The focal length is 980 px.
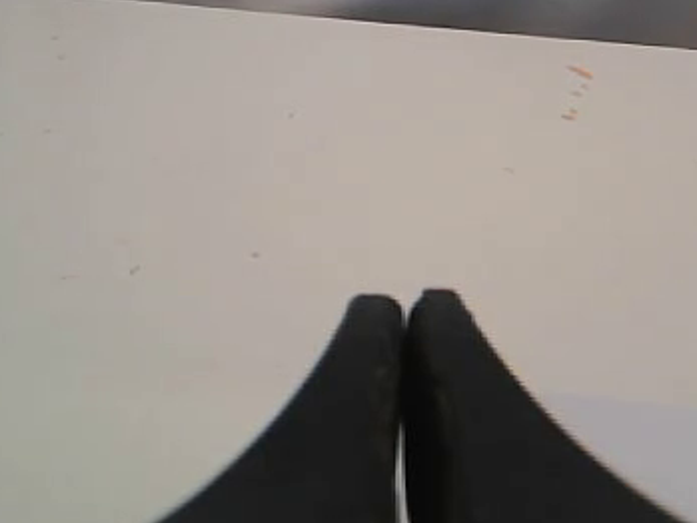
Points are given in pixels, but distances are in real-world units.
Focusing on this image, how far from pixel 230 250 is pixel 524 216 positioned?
146mm

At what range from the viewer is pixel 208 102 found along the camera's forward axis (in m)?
0.577

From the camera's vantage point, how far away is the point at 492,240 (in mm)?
473

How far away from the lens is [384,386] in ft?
0.327

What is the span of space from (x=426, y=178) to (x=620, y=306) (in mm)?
129

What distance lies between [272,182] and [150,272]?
0.090m

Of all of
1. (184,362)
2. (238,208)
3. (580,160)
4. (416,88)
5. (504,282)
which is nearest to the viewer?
(184,362)

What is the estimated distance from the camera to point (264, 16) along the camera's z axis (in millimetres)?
682

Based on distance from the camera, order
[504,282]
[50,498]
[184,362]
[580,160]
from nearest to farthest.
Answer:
[50,498], [184,362], [504,282], [580,160]

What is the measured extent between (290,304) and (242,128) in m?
0.156

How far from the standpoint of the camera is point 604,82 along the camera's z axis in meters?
0.616

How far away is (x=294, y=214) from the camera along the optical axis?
1.592 ft

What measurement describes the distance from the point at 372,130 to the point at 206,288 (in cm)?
16.3

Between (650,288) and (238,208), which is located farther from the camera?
(238,208)

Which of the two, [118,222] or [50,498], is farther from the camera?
[118,222]

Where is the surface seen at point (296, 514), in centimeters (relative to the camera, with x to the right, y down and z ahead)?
(-0.4, 1.8, 7.6)

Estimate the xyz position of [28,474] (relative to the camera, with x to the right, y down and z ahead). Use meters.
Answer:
(-0.109, 0.071, 0.357)

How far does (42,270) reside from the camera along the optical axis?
44.6cm

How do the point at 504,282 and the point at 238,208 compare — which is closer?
the point at 504,282

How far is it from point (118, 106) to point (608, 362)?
316mm

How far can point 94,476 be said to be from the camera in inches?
14.05

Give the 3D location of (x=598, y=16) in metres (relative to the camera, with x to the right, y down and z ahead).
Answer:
(0.205, -0.200, 0.781)

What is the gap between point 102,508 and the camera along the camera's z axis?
1.136ft
